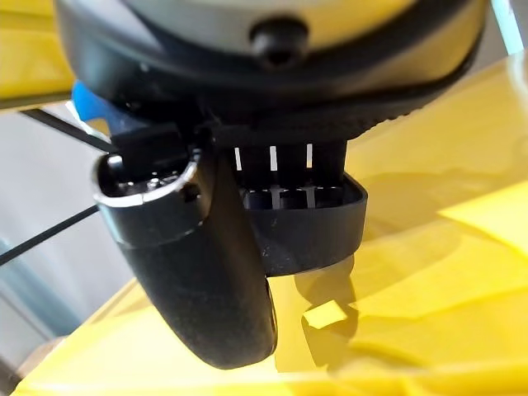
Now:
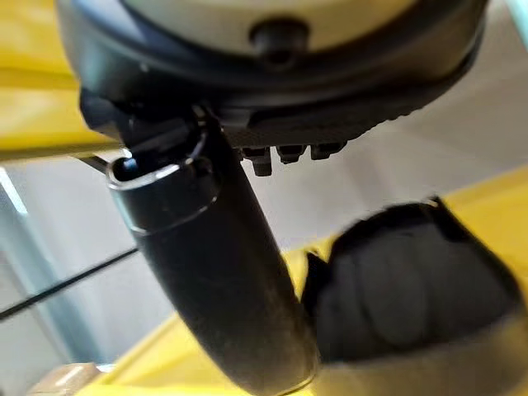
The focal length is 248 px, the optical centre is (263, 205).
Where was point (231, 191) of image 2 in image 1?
on the gripper
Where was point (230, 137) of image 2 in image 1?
on the gripper
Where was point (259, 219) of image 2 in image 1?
on the gripper
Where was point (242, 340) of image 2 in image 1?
on the gripper
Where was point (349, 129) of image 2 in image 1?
on the gripper
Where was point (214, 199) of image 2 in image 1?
on the gripper
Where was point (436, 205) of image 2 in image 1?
hidden
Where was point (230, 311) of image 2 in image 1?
on the gripper
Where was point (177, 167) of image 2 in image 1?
moved
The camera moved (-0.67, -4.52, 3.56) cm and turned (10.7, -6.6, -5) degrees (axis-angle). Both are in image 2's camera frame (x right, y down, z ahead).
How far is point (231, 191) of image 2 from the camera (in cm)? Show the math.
Match in image 1: it moves with the camera, so can't triangulate
Depth ≈ 6.7 cm
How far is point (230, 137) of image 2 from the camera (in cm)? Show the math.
Match in image 1: it moves with the camera, so can't triangulate
Depth ≈ 7.4 cm
